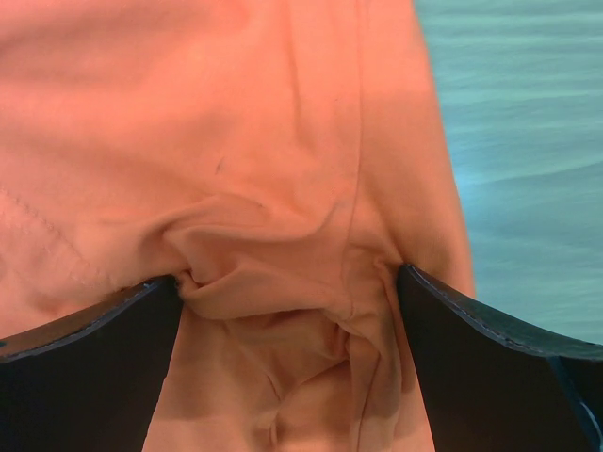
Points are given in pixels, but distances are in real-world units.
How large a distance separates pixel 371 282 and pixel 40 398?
0.345 ft

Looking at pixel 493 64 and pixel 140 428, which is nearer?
pixel 140 428

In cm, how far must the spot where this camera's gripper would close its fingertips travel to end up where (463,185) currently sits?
7.9

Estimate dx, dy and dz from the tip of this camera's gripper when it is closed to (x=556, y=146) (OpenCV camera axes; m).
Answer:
(0.108, -0.053, 0.000)

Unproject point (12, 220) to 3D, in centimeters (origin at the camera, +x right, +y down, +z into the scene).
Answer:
(-10.4, -0.3, 13.2)

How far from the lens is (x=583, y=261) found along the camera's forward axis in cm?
15.5

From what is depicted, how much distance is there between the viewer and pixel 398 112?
132mm

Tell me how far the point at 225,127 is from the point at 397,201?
0.067 metres

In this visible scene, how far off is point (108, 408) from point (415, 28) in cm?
15.5

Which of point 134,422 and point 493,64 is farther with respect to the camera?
point 493,64

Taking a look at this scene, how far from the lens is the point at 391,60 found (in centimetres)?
13.4

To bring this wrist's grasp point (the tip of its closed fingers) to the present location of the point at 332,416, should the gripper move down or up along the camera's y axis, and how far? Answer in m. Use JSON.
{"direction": "down", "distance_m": 0.055}

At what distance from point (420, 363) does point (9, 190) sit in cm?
15.7

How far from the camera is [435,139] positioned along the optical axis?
5.26 inches

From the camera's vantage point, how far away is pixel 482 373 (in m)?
0.080

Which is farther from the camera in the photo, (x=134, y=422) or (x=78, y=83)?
(x=78, y=83)

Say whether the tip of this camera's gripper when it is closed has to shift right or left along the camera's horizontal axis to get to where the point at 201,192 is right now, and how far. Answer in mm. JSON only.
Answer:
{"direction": "left", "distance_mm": 31}

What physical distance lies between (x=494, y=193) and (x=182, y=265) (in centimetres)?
12.6

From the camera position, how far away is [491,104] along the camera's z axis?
147 mm

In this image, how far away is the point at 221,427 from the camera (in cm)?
14.5

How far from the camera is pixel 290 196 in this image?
0.134m

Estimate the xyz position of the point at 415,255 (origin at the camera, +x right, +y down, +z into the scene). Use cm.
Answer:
(4.1, 1.0, 13.8)

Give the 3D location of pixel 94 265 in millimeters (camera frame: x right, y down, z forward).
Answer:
(-74, 13, 131)

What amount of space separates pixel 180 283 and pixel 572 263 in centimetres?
16.0

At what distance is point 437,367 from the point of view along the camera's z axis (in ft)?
0.353
